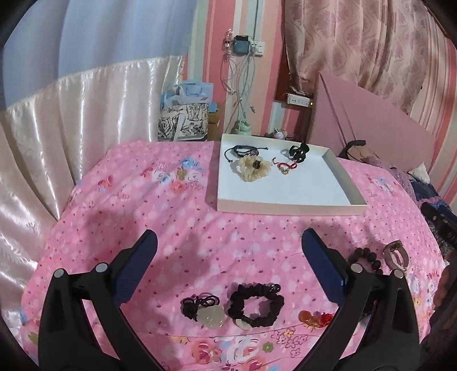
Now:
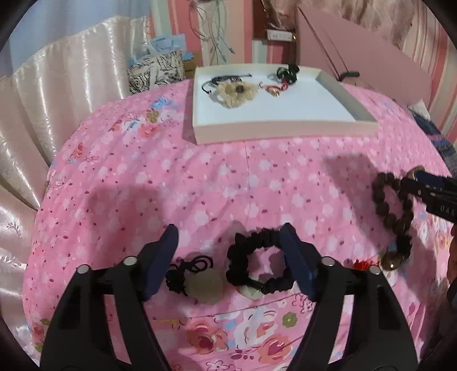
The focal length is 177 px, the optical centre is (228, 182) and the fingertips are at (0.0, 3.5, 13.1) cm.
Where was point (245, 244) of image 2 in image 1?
[244, 292]
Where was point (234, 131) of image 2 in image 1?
[247, 207]
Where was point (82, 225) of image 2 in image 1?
[110, 252]
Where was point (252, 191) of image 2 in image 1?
[254, 256]
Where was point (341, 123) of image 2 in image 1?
[333, 206]
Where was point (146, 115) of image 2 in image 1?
[176, 172]
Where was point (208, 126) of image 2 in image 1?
[228, 200]
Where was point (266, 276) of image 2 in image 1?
[255, 315]
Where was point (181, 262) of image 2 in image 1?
[196, 298]
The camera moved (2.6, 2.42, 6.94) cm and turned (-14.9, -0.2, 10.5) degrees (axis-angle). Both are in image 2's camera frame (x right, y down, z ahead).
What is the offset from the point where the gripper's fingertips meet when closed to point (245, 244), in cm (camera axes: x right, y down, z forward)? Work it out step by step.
Match in image 1: (244, 292)
Lens distortion: too large to triangulate
Depth ≈ 14.7 cm
Right of the camera ≈ 1.5 cm
Down from the camera ≈ 5.4 cm
From the fingertips = (right, down, depth) - fingertips = (1.5, 5.4, 14.7) - (0.0, 3.5, 13.1) = (1.5, 1.9, 1.6) cm
Is that point where the fingertips would close? no
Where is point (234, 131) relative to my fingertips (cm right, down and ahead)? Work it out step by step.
Match in image 1: (247, 207)
Lens distortion: small
Corrected for the turn = (247, 207) rotated by (14.9, 0.2, -10.5) degrees = (248, 157)
Disparity in y = 157 - 131 = 26 px
Pixels from centre = 157 - 182 = -25 px
Depth = (focal length · move down - pixels from centre · move ahead) / disparity = (177 · 2.42 - (-25) · 6.94) / 26 = (428.34 - (-173.5)) / 26 = 601.84 / 26 = 23.1 cm
Right of the camera ≈ 0.9 cm
Down from the camera ≈ -6.8 cm
From the fingertips = (right, down, depth) - fingertips = (0.9, -6.8, 23.1) - (0.0, 3.5, 13.1) = (0.9, -10.3, 10.0) cm
Is that point where the fingertips would close? no
